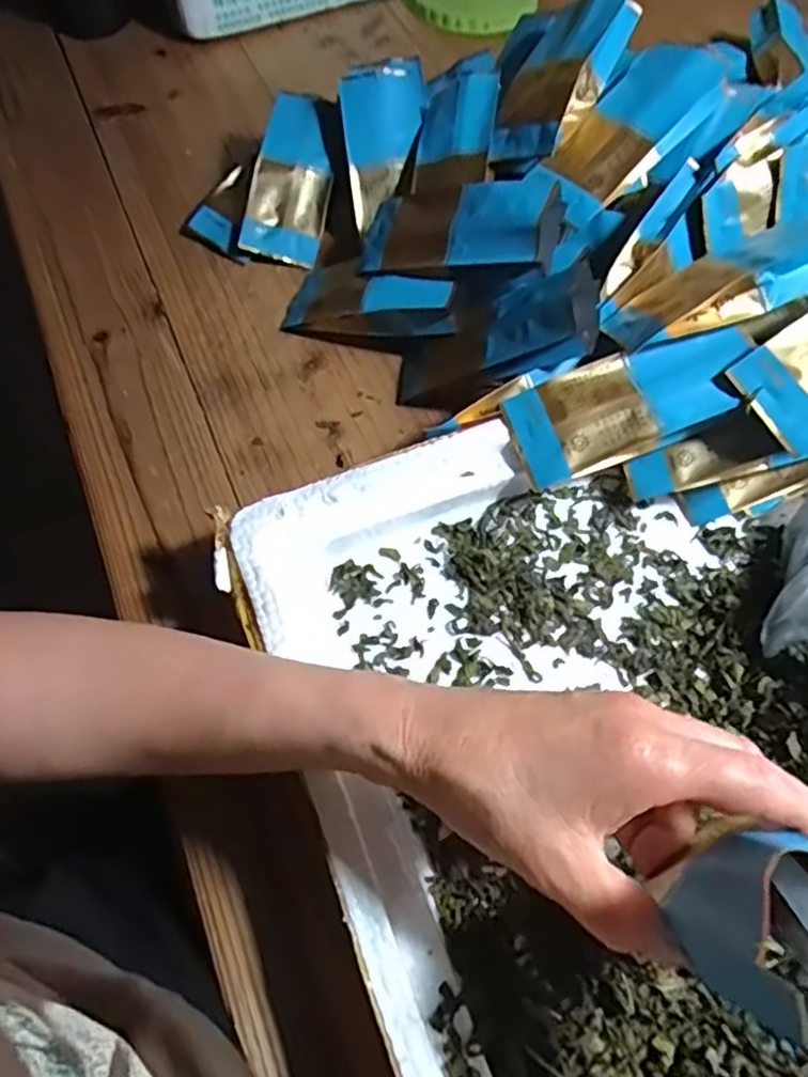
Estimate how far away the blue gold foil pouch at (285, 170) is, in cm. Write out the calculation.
Endpoints: (309, 97), (273, 261)
Actual span: about 12.4 cm
Span in the image = sqrt((309 - 273)^2 + (261 - 97)^2) = 168 px
Focal length: about 700 px
Depth = focal length * actual span / span in the image = 700 * 12.4 / 168 = 51.7 cm
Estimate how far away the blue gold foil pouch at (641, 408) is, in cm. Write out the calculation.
Endpoints: (508, 433), (751, 345)
Actual span: about 13.6 cm
Span in the image = sqrt((751 - 508)^2 + (433 - 345)^2) = 258 px
Depth = focal length * actual span / span in the image = 700 * 13.6 / 258 = 36.9 cm
